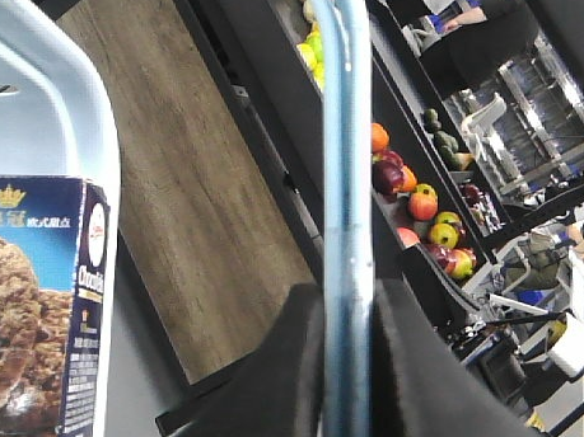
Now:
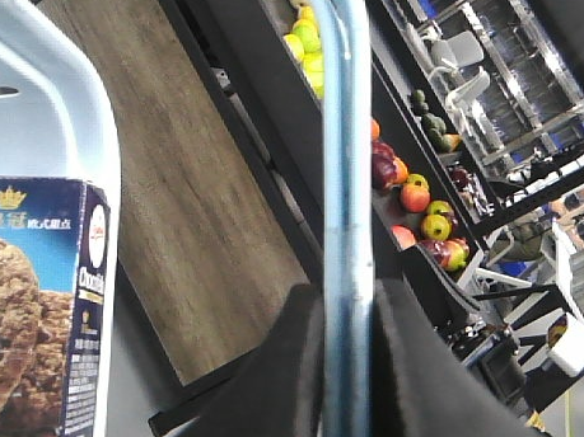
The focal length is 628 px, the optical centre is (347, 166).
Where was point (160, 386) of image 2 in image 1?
[169, 385]
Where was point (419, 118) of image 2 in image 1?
[431, 136]
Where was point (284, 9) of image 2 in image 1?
[298, 22]
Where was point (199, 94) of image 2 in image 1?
[213, 99]
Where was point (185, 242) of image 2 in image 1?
[196, 242]
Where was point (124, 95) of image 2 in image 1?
[142, 100]
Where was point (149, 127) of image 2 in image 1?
[165, 130]
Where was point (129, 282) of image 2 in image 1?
[141, 281]
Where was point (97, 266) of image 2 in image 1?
moved
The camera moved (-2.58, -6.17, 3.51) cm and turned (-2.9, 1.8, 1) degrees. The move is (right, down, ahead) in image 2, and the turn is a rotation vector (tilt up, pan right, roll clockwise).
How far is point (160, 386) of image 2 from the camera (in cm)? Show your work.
Same point in image 1: (169, 385)
Lens distortion: small
Without the rotation = (169, 385) rotated by (2.9, -1.8, -1) degrees = (154, 355)
Disparity in y = 355 − 386 = -31 px
Pixels from centre = 355 − 166 = 189 px
Depth = (focal length × move down − pixels from centre × move ahead) ÷ disparity = (628 × (-6.17) − 189 × 3.51) ÷ (-31) = (-3874.76 − 663.39) ÷ (-31) = -4538.15 ÷ (-31) = 146.4 cm
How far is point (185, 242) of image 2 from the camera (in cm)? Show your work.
Same point in image 1: (196, 242)
Lens distortion: small
Without the rotation = (196, 242) rotated by (2.9, -1.8, -1) degrees = (177, 213)
Disparity in y = 213 − 242 = -29 px
Pixels from centre = 213 − 166 = 47 px
Depth = (focal length × move down − pixels from centre × move ahead) ÷ disparity = (628 × (-6.17) − 47 × 3.51) ÷ (-29) = (-3874.76 − 164.97) ÷ (-29) = -4039.73 ÷ (-29) = 139.3 cm
